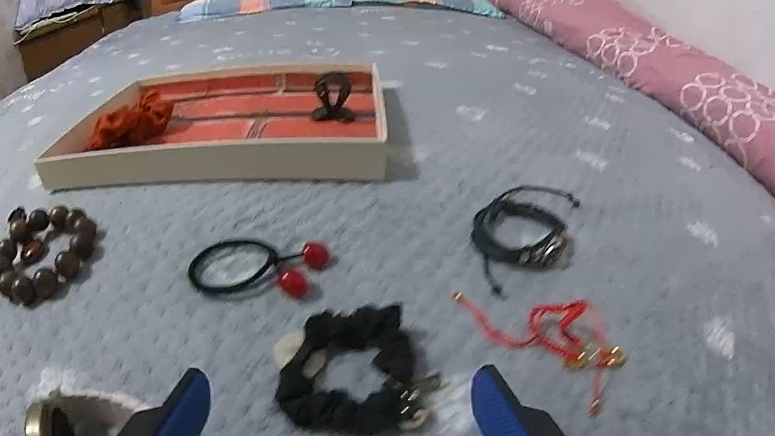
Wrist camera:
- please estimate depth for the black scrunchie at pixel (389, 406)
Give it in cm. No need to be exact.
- 15 cm.
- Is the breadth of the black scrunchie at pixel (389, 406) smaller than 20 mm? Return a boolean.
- False
